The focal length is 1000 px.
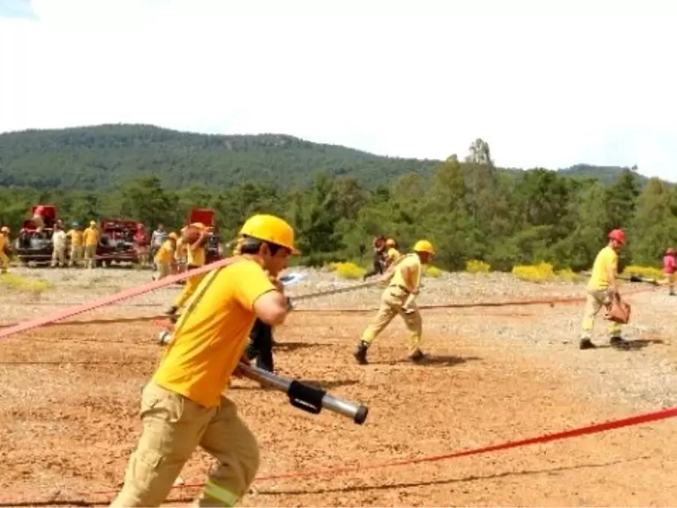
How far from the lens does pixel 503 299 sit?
1011 inches

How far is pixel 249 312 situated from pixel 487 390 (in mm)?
7337

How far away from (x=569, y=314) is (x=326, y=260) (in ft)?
112

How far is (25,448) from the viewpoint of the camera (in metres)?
7.96

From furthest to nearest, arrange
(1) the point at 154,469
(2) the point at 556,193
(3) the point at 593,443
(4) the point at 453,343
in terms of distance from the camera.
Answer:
(2) the point at 556,193
(4) the point at 453,343
(3) the point at 593,443
(1) the point at 154,469

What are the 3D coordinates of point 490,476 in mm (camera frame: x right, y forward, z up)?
(1179, 7756, -1727)

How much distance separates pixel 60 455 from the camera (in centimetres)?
774

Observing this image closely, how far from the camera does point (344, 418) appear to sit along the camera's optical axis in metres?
9.66

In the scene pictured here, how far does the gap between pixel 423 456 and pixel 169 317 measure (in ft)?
22.3

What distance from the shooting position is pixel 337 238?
63.7 meters

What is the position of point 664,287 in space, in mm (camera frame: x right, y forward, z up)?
(9761, 29865, -1013)

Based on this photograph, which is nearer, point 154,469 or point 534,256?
point 154,469

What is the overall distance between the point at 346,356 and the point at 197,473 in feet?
22.8

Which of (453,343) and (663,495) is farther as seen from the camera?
(453,343)

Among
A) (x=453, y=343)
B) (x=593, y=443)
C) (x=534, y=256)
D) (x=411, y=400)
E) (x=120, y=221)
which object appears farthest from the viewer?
(x=534, y=256)

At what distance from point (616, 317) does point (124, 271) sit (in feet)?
72.7

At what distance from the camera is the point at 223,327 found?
491 cm

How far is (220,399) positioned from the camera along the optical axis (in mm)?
5091

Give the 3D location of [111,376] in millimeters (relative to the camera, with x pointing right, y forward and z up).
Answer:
(-2681, 11759, -1450)

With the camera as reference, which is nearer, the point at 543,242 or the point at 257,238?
the point at 257,238

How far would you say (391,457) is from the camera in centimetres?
828

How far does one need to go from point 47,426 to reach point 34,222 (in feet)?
108

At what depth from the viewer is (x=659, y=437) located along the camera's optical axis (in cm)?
929
